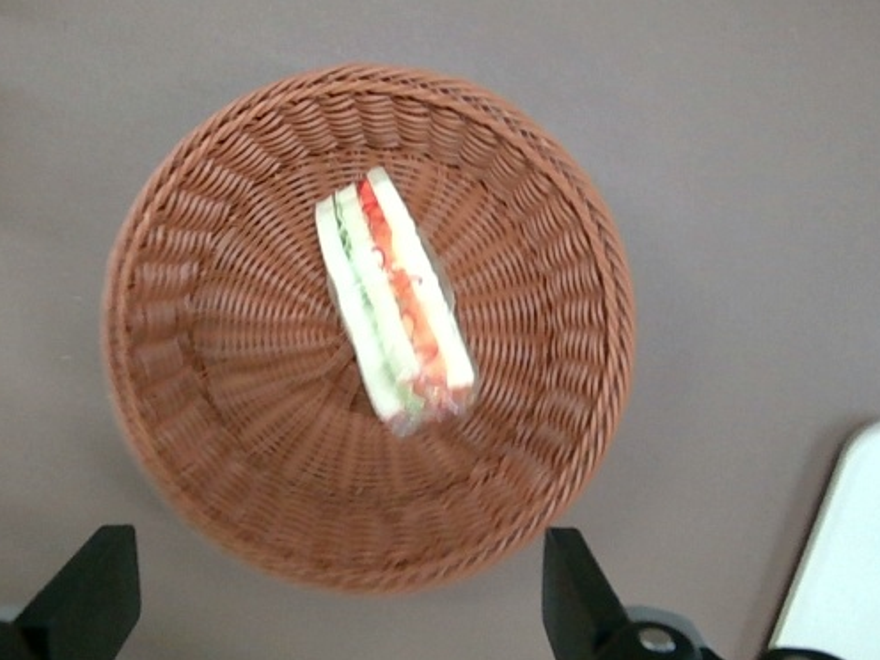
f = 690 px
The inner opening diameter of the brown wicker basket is 273 millimetres.
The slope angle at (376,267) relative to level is 47 deg.
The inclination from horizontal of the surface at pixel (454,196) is 6 deg.
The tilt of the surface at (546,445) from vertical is 30 deg.
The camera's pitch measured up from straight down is 7 deg.
